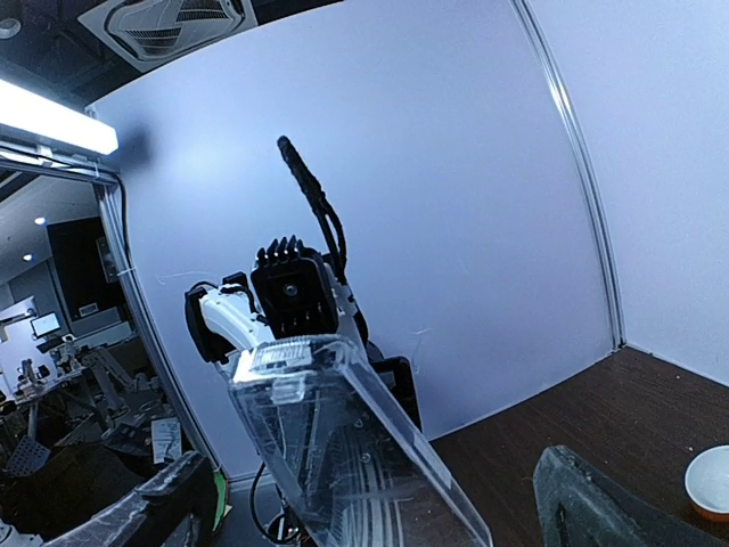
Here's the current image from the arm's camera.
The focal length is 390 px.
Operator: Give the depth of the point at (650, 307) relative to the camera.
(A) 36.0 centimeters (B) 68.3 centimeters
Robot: B
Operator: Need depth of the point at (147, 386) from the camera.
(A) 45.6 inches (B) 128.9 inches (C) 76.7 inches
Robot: A
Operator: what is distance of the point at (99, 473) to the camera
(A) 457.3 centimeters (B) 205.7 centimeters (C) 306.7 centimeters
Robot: B
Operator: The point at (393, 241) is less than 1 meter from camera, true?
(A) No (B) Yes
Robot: B
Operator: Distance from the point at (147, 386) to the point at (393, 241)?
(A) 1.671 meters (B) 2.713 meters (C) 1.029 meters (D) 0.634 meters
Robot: C
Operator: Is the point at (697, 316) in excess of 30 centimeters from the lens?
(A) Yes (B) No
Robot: A
